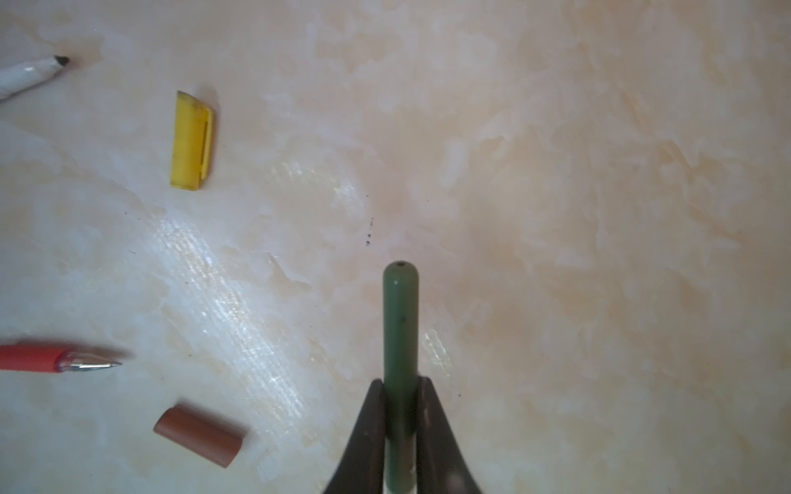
To slide the brown cap located at (x=182, y=426) toward the centre of the photo, which side of it should you push on, right or left?
left
If the photo were rotated 90 degrees clockwise, which would be further left: the yellow cap located at (x=193, y=114) or the brown cap located at (x=182, y=426)?
the brown cap
If every pixel's x were replaced by width minus x, which side would the brown cap located at (x=182, y=426) land on, right or left?
right
